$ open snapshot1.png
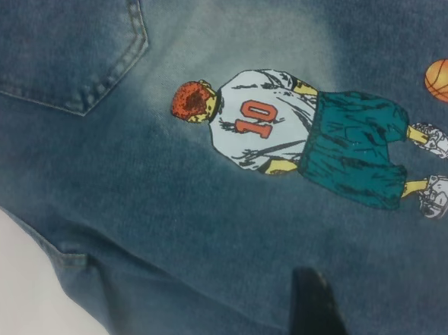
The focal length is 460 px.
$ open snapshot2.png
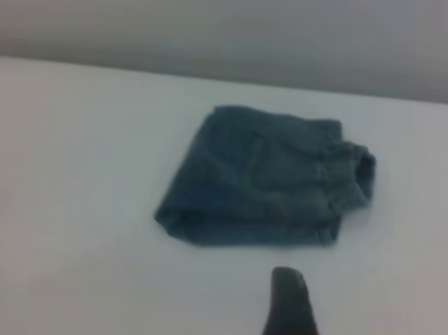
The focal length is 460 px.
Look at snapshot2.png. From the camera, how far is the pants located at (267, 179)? Maybe 0.645 m.
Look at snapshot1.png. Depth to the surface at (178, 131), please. I'd estimate 0.271 m.
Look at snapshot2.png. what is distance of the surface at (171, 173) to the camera The surface at (171, 173) sits about 0.689 m away.
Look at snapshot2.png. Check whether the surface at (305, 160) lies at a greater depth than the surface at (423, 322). yes
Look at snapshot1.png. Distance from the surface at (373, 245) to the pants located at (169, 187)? It comes to 0.116 m.
